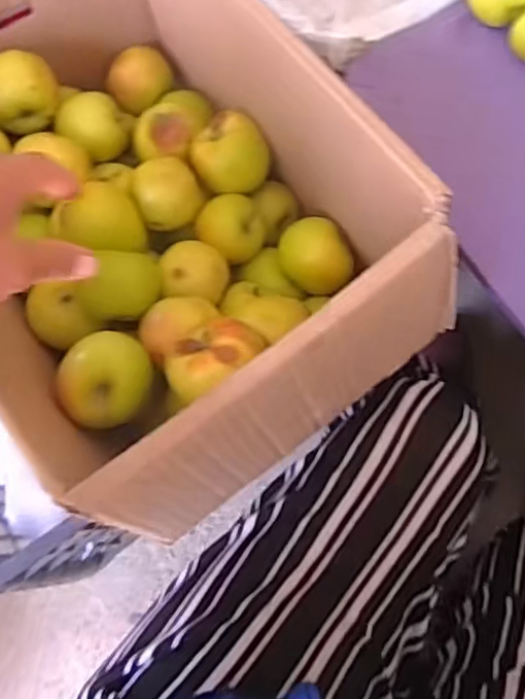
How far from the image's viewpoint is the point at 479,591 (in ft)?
1.675

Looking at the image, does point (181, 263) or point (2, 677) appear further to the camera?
point (2, 677)

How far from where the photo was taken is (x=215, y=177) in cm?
55.7

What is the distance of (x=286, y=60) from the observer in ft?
1.347

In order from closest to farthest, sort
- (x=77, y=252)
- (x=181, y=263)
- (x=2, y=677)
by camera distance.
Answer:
(x=77, y=252)
(x=181, y=263)
(x=2, y=677)

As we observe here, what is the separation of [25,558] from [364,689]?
1.027 feet

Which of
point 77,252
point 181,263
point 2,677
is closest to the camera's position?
point 77,252

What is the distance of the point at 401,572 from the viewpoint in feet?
1.429

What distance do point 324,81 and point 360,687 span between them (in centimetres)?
38.1

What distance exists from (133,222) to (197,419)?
0.233 m

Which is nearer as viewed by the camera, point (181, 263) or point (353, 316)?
point (353, 316)

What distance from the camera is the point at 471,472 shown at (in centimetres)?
44.6

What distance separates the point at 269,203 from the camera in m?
0.589

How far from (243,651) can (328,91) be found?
1.146 ft

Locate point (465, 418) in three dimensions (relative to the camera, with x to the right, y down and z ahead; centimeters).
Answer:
(14.4, 4.4, 46.2)

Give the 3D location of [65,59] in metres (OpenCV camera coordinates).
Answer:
(-0.189, -0.283, 0.597)

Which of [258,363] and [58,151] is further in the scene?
[58,151]

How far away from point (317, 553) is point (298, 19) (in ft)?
1.392

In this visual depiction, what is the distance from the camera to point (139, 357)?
46.2 cm

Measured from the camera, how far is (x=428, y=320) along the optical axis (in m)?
0.445

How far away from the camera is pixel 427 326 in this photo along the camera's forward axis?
1.480 ft

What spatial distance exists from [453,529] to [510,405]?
0.436m

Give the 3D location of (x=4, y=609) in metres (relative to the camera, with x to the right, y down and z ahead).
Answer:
(-0.309, 0.303, 0.861)
